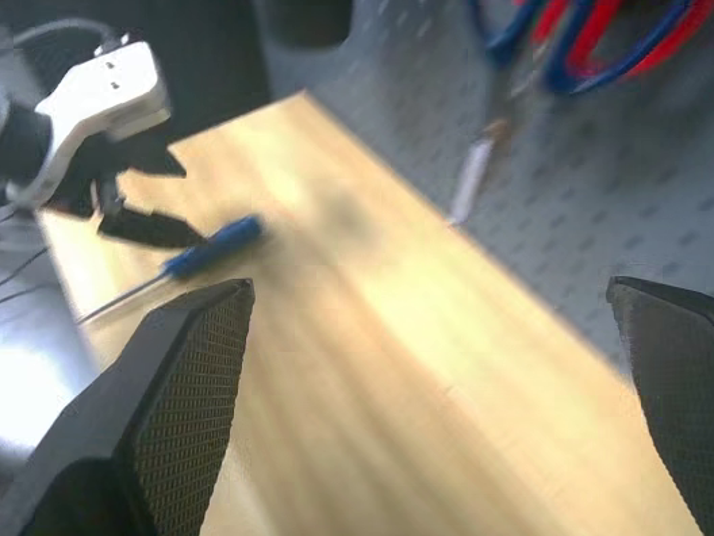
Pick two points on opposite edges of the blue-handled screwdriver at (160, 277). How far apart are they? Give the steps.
Physical size ≈ 15.8 cm
Edge pixels: (78, 323), (261, 222)
Size in the image = √((261 - 78)² + (323 - 222)²) = 209 px
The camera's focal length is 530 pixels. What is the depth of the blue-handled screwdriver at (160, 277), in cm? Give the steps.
Distance from the camera = focal length × physical size / size in the image = 530 × 15.8 / 209 = 40.1 cm
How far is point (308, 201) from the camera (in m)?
0.482
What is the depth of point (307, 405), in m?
0.348
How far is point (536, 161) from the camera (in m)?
0.332
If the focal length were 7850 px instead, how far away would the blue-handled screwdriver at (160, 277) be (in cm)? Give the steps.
Distance from the camera = focal length × physical size / size in the image = 7850 × 15.8 / 209 = 593.4 cm
